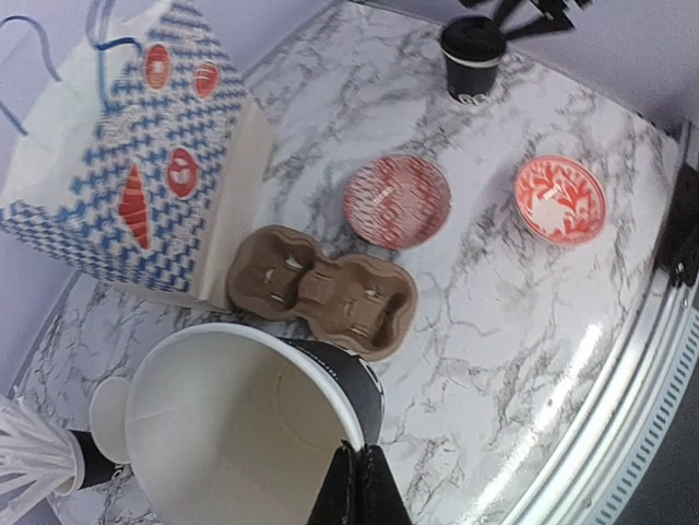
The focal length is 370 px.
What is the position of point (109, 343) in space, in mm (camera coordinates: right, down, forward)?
(-371, 111, 463)

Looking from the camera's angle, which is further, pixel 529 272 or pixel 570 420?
pixel 529 272

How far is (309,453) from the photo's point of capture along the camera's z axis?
16.3cm

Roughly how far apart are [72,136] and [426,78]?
1.610 ft

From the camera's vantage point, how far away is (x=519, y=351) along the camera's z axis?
36.9 centimetres

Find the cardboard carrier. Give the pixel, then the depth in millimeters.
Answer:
(322,289), 387 millimeters

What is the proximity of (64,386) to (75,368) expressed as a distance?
0.044m

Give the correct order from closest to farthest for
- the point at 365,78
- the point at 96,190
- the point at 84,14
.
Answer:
the point at 96,190 < the point at 84,14 < the point at 365,78

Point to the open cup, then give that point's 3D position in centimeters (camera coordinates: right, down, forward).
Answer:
(218,427), at (-6.0, 6.8, 14.3)

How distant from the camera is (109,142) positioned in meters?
0.234

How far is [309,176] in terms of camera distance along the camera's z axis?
0.490 meters

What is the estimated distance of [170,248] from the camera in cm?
32.0

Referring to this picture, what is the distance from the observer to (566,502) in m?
0.303

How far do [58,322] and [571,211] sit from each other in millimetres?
806

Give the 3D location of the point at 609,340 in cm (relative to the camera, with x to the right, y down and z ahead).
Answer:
(29.1, 8.1, 35.0)

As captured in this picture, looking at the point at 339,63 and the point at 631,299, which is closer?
the point at 631,299

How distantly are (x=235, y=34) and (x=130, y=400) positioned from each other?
2.155ft

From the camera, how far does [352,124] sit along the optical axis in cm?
51.0

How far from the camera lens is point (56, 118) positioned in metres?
0.228
